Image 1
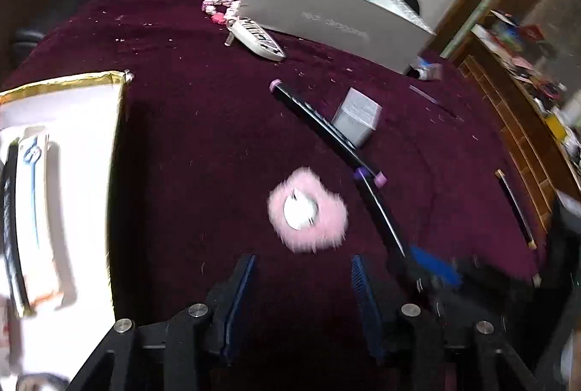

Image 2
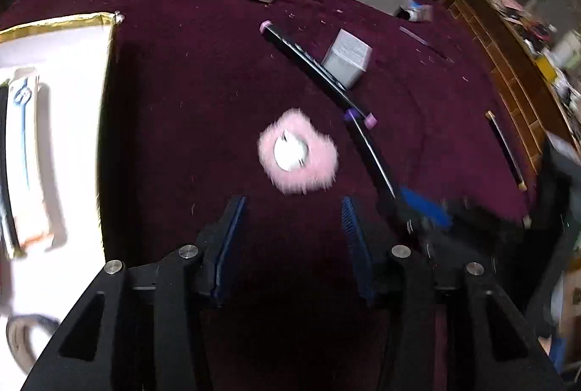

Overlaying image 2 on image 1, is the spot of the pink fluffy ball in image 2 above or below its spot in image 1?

Above.

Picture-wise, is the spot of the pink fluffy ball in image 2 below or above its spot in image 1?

Above.

